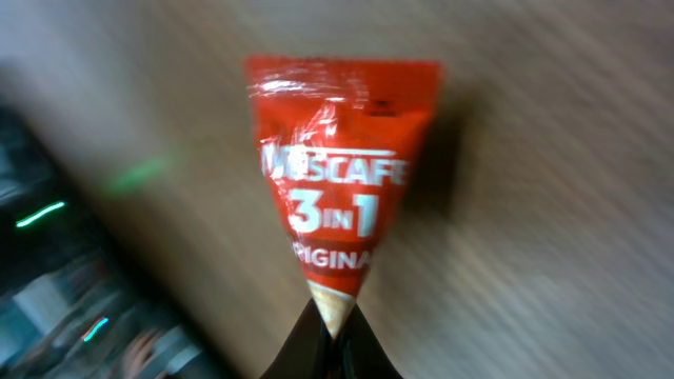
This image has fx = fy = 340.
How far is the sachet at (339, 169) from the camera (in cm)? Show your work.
True span ≈ 5.6 cm
Endpoints: (335, 335), (343, 59)
Span in pixels = √((343 − 335)² + (335 − 59)²) = 276 px
Depth = focal length × true span / span in pixels = 340 × 5.6 / 276 = 6.9 cm
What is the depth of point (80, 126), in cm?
25.9
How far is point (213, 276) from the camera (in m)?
0.22
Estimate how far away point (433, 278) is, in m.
0.11
